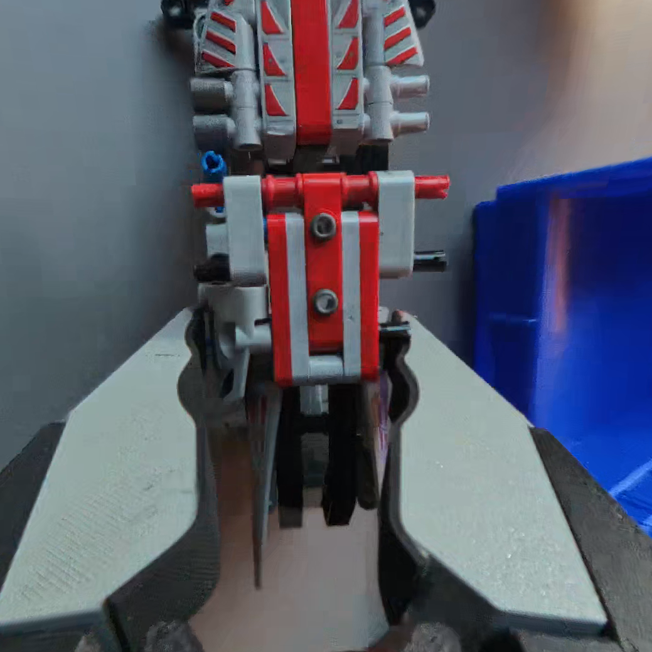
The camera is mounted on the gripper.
> Where along the depth axis is the surface at 501,305, counting from the camera? Report lengths in centimetres. Number only.
25.9
> How far back from the lens is the surface at 325,284? Report lengths in centimetres. Number only.
11.0
> How far away from the viewer does the surface at 320,632 sit? Report lengths in centimetres. Number only.
25.6
> Measure how far the surface at 501,305 and the surface at 286,130 are from each other. Report lengths in centimetres. Number only.
17.3
> closer one? the surface at 389,110 / the surface at 4,345
surface at 389,110
> Compute the norm of the vector from the surface at 476,435 to the surface at 320,632. Report lengths in centimetres. Number only.
22.1
> Is the surface at 476,435 set back farther from the camera than the surface at 286,130?
No
